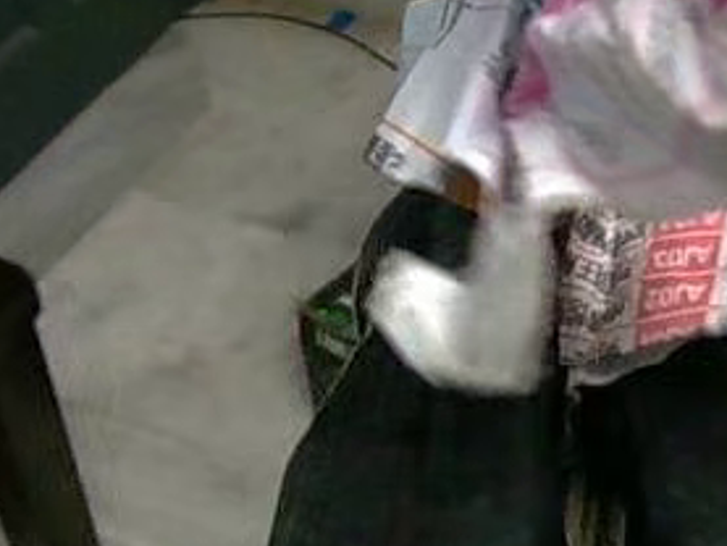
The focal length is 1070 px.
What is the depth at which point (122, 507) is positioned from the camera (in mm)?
957

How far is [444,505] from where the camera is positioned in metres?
0.062

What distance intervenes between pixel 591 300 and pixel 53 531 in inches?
27.24

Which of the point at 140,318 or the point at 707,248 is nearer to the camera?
the point at 707,248

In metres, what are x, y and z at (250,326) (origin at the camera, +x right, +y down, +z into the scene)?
(-0.110, 0.051, 1.087)

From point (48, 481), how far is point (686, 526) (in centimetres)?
65.7

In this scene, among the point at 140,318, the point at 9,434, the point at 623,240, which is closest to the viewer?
the point at 623,240

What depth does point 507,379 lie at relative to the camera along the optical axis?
0.216 feet

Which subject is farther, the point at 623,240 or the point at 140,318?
the point at 140,318

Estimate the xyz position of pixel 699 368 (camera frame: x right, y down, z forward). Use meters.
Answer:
(0.021, 0.006, 0.067)

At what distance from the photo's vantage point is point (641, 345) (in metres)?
0.066

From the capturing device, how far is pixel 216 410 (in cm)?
101.9

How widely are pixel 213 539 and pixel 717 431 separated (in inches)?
35.66

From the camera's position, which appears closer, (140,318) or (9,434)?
(9,434)

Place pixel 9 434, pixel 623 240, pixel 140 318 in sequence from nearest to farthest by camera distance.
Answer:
1. pixel 623 240
2. pixel 9 434
3. pixel 140 318

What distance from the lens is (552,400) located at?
0.066 metres

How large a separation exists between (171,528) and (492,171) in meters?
0.920

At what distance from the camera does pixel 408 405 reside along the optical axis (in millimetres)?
66

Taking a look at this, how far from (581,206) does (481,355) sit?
1.1 cm

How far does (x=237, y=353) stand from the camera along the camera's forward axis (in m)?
1.066

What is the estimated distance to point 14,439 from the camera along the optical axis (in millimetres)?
629

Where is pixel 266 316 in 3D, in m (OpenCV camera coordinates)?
(-0.096, 0.041, 1.098)
